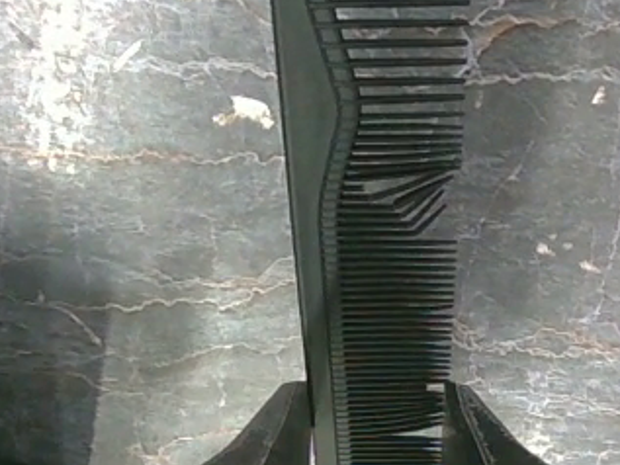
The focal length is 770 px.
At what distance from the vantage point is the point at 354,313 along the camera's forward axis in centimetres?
13.8

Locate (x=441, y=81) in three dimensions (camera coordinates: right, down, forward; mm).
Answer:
(21, -24, 122)

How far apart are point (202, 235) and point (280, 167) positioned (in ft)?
0.075

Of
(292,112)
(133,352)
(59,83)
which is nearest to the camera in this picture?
(292,112)

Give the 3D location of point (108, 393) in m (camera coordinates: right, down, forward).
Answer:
(-0.047, 0.038, 0.184)

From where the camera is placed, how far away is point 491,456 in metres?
0.100

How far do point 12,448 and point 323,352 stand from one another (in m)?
0.099

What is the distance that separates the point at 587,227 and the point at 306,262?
0.059m

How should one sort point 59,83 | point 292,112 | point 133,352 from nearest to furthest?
point 292,112 < point 59,83 < point 133,352

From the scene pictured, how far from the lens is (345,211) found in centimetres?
12.9

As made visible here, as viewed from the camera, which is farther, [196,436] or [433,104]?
[196,436]

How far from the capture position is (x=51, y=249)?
164mm

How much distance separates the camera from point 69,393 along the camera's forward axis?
18.5cm

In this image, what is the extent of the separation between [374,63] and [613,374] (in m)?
0.095

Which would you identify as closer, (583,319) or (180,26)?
(180,26)

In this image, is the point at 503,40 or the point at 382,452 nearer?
the point at 503,40

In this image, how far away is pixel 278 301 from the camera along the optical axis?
0.166 metres

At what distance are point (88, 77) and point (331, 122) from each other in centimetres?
4.9

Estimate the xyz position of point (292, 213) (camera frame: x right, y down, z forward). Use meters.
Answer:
(-0.003, -0.003, 0.130)

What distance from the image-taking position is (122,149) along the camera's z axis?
0.151 m

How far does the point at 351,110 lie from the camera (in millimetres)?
123

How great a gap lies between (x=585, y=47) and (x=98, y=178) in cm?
9.4

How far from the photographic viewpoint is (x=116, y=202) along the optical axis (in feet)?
0.514
